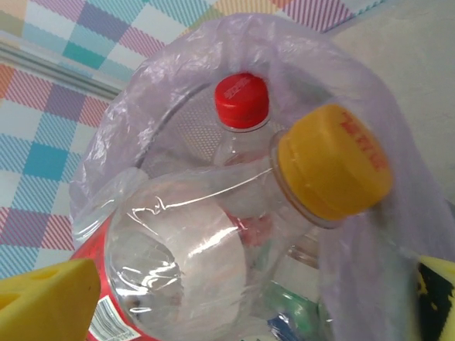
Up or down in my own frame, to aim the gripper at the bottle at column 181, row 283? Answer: down
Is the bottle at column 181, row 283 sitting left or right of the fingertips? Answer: left
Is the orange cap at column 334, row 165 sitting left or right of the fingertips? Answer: right
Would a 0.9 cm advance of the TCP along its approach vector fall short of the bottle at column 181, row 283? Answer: yep
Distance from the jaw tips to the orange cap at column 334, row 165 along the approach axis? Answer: approximately 2.0 cm
